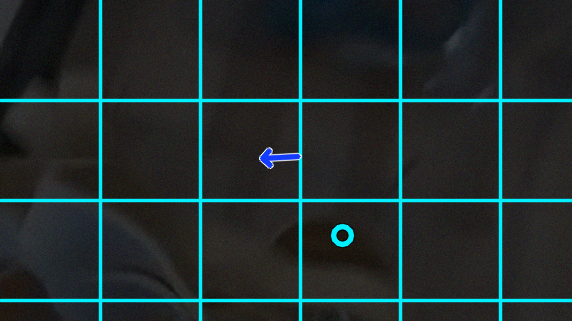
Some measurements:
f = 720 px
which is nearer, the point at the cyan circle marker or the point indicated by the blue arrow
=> The point at the cyan circle marker
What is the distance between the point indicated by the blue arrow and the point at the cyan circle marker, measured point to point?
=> Around 6.1 centimetres
